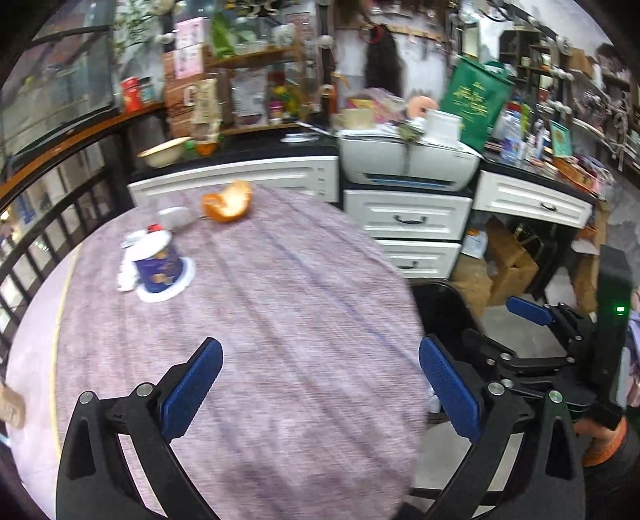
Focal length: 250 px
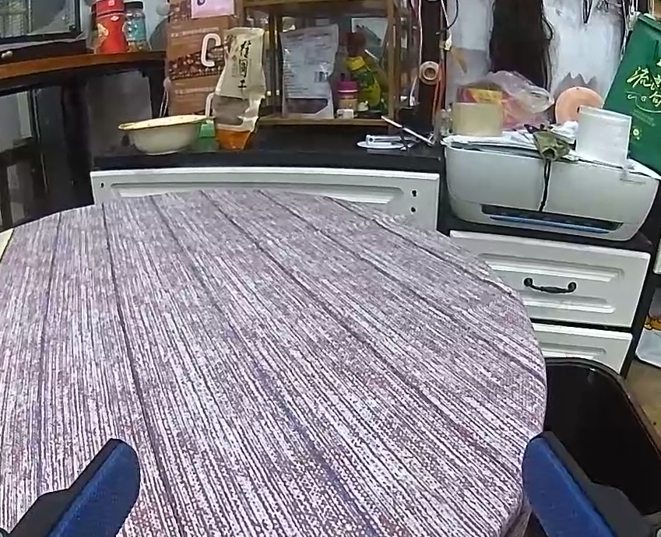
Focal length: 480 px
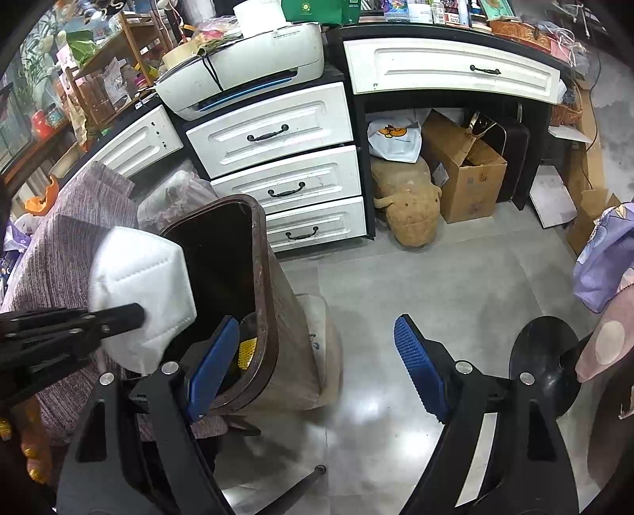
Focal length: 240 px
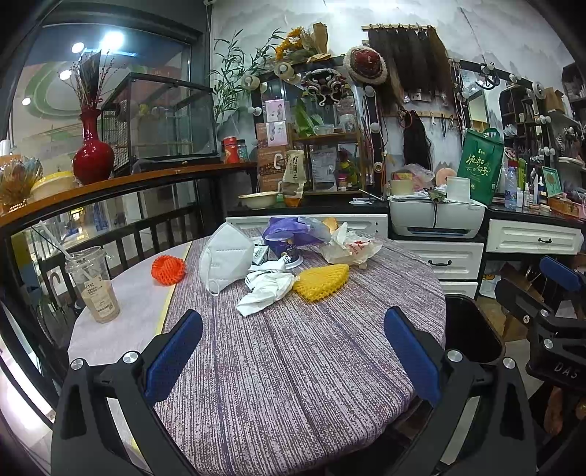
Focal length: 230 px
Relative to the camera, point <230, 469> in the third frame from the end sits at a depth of 237 millimetres.
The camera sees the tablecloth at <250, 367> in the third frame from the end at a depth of 325 millimetres.
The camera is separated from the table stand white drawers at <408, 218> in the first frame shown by 752 millimetres.
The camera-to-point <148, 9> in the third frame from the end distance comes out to 1198 millimetres.
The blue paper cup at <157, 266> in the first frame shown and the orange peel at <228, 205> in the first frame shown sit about 166 millimetres from each other.
